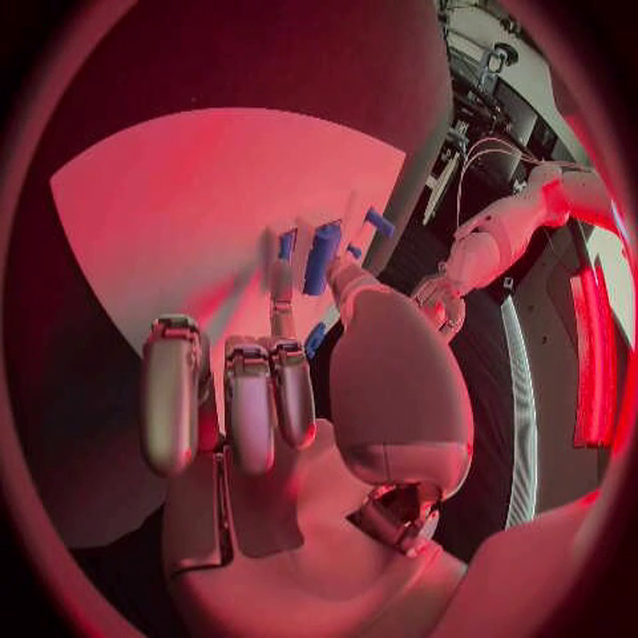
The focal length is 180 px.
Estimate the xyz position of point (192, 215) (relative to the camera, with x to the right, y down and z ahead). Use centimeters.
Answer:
(-6.3, -4.2, 7.3)

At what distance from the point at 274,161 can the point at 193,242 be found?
0.062 metres

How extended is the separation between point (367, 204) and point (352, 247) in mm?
53

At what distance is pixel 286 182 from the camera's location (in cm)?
10.9

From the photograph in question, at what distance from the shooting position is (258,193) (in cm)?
9.8

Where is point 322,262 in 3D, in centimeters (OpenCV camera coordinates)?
(0.7, -3.9, 15.3)

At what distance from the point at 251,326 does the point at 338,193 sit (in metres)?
0.136

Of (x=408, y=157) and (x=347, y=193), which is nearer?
(x=347, y=193)

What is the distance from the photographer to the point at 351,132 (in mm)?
121

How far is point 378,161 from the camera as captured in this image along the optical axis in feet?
0.587

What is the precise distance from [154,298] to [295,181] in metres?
0.110

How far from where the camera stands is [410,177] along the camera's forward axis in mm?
318

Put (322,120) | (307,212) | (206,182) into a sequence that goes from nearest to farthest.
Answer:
(206,182), (322,120), (307,212)

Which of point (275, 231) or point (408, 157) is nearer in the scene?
point (275, 231)

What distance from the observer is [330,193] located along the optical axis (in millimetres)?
151

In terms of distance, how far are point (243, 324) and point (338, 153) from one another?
0.149 m

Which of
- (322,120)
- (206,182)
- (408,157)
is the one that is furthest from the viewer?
(408,157)

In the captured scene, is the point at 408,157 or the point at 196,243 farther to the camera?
the point at 408,157

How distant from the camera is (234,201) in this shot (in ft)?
0.290

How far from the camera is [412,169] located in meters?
0.302

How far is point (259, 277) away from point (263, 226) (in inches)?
1.46

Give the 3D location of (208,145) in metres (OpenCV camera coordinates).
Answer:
(-0.050, -0.065, 0.059)

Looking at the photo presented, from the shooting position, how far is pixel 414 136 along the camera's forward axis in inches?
8.55
